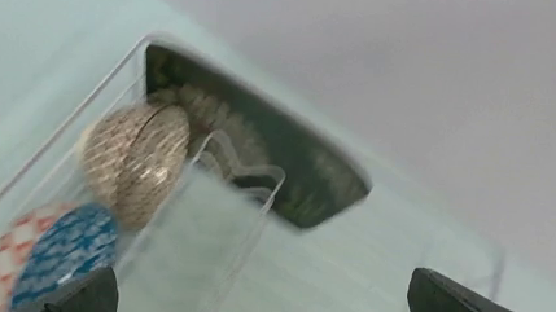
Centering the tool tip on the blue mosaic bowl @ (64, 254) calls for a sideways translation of 14.1 centimeters to the left.
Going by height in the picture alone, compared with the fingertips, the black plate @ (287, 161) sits higher.
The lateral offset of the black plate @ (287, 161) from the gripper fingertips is 2.1 centimeters to the right.
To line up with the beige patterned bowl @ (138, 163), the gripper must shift left.
